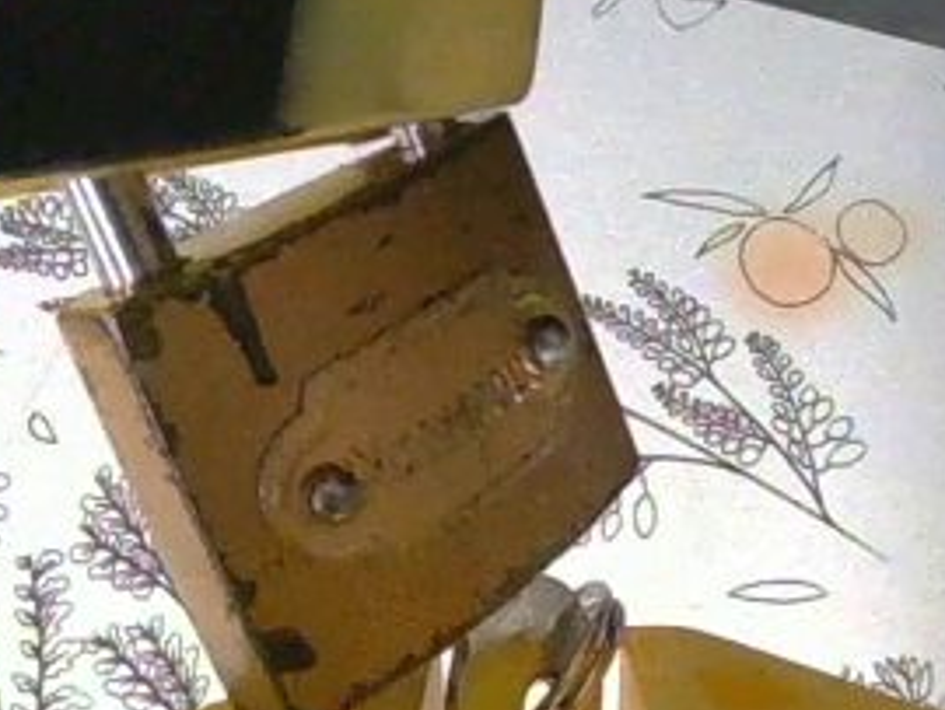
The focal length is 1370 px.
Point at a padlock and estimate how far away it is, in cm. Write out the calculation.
Pixel: (369, 452)
Opposite edges: (153, 532), (586, 326)
Size in the image = √((586 − 153)² + (532 − 326)²) = 480 px
Physical size ≈ 2.8 cm
Distance = focal length × physical size ÷ size in the image = 1370 × 2.8 ÷ 480 = 8.0 cm
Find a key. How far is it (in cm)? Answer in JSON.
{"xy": [523, 697], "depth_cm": 8.9}
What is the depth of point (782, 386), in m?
0.163
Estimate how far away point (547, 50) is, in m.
0.172
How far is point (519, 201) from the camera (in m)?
0.082
